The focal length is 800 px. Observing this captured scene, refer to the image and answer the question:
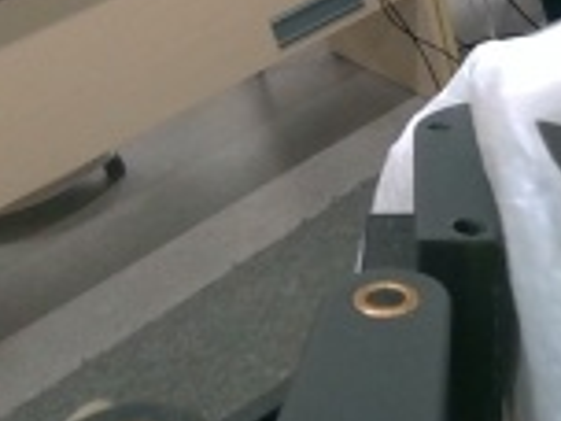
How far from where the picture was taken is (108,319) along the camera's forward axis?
1657 mm

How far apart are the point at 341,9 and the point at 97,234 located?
75.4cm

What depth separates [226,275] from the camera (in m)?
1.642

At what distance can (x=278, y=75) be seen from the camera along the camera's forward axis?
2.256 metres

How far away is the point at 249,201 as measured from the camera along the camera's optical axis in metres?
1.824

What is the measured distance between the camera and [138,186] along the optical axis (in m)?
2.019

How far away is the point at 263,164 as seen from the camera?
192.4 centimetres

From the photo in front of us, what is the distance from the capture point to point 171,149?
210.9 cm

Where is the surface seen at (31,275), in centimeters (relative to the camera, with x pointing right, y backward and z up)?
(-52.2, -186.2, -13.2)

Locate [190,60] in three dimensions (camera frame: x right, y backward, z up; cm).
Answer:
(-16.3, -152.3, 28.0)

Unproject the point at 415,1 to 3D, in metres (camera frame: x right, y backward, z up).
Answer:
(0.300, -1.733, 0.464)

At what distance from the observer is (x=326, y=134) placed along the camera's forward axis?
1937mm

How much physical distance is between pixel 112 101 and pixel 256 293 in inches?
17.42

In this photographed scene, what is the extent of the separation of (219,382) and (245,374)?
4.5cm

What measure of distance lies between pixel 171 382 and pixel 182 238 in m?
0.399

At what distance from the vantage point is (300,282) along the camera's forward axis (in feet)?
5.105
